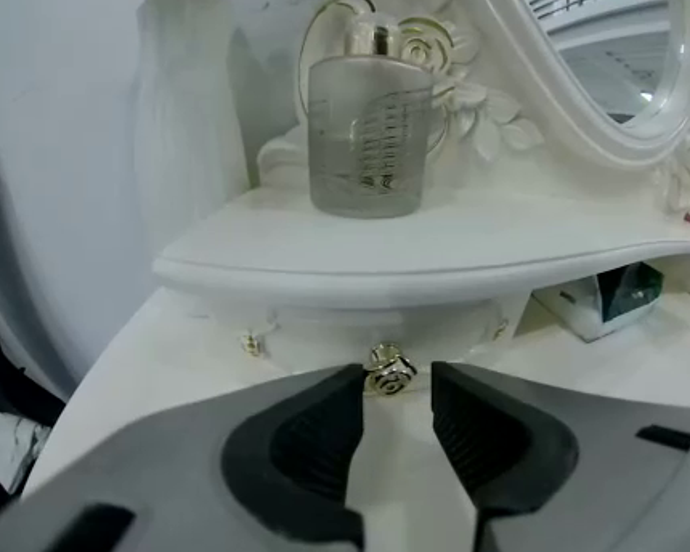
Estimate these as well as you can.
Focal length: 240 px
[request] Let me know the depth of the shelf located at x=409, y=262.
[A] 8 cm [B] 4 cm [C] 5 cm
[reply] [A]
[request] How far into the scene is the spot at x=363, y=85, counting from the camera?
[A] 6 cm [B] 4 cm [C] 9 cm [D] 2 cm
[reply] [C]
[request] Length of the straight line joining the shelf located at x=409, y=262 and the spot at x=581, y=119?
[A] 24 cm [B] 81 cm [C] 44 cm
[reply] [A]
